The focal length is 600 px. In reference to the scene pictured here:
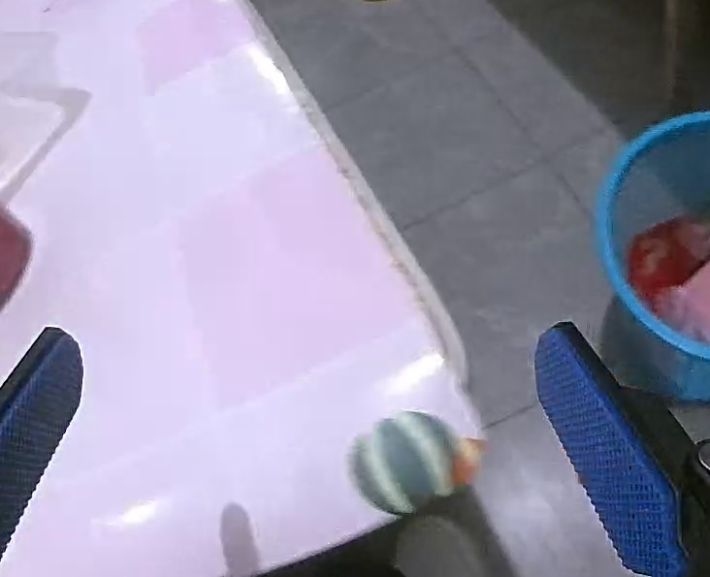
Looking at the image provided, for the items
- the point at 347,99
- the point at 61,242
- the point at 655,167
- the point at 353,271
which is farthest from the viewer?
the point at 347,99

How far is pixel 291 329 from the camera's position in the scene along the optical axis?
202 millimetres

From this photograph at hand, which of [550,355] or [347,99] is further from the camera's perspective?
[347,99]

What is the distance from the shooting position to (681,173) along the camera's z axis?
1.760 feet

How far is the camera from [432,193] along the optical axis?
0.829 metres

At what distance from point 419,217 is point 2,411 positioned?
756mm

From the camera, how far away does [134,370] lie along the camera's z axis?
0.696 ft

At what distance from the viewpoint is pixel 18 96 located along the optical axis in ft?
1.188

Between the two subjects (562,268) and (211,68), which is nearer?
(211,68)

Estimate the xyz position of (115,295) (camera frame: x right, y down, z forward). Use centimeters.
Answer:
(-9.9, 0.5, 23.5)

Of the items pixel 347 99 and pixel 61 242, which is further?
pixel 347 99

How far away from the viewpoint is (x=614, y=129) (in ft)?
2.562

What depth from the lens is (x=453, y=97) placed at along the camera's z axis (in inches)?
35.90

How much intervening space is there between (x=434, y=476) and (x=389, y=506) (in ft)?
0.050

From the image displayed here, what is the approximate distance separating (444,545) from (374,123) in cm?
65.3

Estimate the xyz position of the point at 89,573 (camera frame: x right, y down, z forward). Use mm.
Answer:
(-86, 102, 173)

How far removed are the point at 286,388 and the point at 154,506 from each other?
0.060 meters

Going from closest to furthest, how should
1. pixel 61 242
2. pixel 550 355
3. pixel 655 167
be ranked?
pixel 550 355 < pixel 61 242 < pixel 655 167

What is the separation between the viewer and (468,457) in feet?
0.544

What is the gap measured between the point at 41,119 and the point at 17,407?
316 millimetres

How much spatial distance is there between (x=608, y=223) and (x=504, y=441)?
27.4cm

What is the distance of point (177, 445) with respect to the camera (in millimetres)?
191

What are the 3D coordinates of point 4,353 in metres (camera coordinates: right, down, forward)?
(-0.157, 0.036, 0.238)
